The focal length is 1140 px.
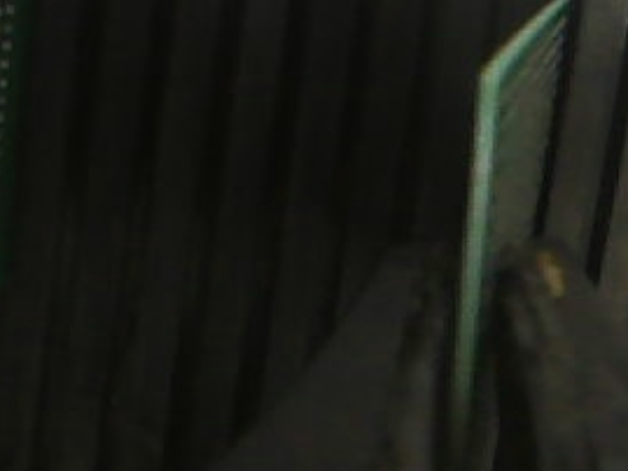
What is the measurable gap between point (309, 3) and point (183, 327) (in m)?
0.051

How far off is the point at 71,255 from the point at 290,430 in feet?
0.311

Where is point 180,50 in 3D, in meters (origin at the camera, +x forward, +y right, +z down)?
(0.163, -0.019, -0.026)

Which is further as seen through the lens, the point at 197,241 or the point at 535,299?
the point at 197,241

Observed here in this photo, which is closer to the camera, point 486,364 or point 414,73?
point 486,364

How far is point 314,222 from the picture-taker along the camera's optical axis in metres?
0.169

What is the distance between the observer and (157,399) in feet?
0.585

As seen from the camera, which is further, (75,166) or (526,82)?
(75,166)

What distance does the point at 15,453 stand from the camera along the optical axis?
183 mm

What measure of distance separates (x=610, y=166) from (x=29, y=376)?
9.0 centimetres

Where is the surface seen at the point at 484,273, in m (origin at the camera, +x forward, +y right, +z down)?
(0.110, 0.016, 0.004)

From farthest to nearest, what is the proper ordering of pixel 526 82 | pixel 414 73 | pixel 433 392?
pixel 414 73
pixel 526 82
pixel 433 392

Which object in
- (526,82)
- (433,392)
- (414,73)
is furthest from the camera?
(414,73)

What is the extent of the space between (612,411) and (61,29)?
0.346ft

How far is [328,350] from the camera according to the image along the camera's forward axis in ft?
0.333

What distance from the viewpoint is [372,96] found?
163mm

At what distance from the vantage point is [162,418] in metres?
0.179

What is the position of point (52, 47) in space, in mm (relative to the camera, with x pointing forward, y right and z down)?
(165, -36, -26)

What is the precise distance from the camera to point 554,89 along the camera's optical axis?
0.520ft

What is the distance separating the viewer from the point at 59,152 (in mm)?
169

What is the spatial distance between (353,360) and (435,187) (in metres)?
0.071

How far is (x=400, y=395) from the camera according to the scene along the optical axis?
92 mm

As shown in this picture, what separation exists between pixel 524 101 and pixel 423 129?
3.7 centimetres
